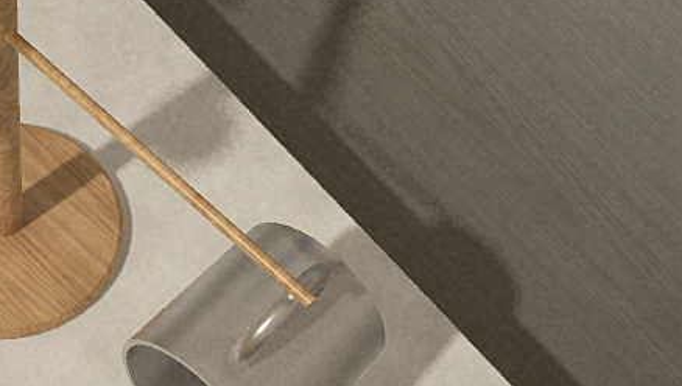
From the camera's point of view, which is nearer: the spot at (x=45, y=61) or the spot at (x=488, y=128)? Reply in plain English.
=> The spot at (x=45, y=61).
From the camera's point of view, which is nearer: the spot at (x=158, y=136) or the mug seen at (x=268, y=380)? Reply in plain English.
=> The mug seen at (x=268, y=380).
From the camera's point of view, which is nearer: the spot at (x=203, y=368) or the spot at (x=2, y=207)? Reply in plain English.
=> The spot at (x=203, y=368).
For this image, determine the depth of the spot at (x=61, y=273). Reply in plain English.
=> That's 60.5 cm.
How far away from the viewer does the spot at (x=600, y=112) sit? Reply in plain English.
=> Approximately 67.5 cm.
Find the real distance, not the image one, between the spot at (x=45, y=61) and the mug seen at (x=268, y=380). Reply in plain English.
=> roughly 16.4 cm
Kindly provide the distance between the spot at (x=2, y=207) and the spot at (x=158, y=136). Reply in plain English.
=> roughly 13.7 cm
